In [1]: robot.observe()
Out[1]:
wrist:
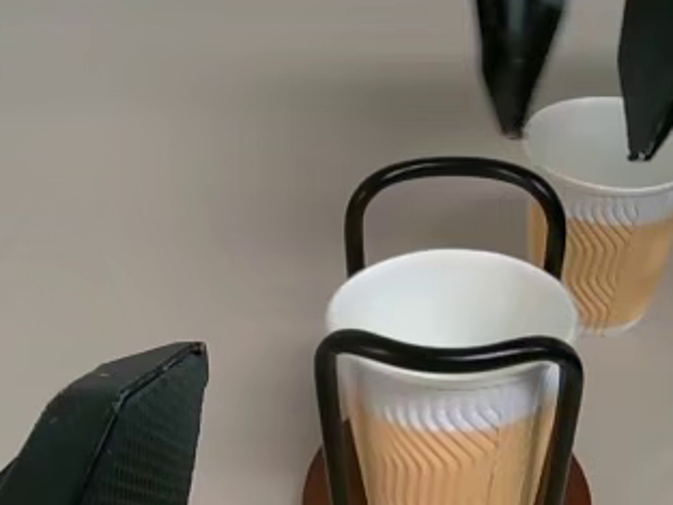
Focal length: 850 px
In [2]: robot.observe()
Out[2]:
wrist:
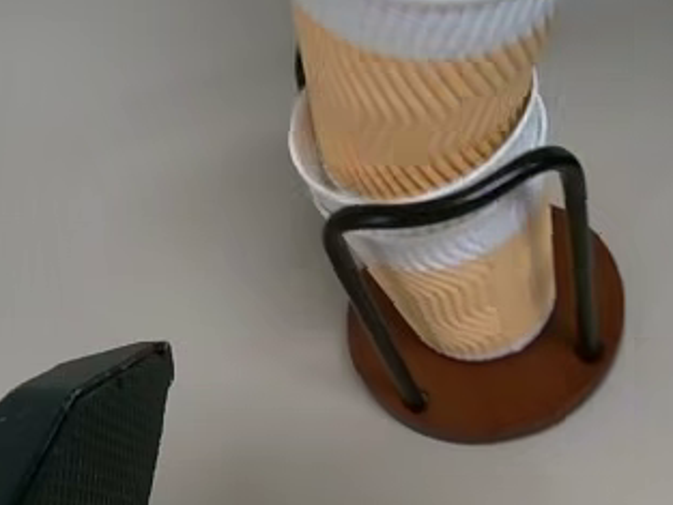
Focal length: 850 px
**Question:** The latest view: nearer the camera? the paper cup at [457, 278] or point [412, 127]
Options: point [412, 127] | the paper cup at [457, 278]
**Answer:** point [412, 127]

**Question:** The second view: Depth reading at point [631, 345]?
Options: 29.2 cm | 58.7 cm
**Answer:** 29.2 cm

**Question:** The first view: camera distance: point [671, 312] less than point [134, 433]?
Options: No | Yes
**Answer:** No

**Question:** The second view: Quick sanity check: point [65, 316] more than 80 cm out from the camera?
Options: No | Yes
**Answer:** No

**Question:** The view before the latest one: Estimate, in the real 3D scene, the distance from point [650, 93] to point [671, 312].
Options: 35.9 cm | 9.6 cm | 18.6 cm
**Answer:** 18.6 cm

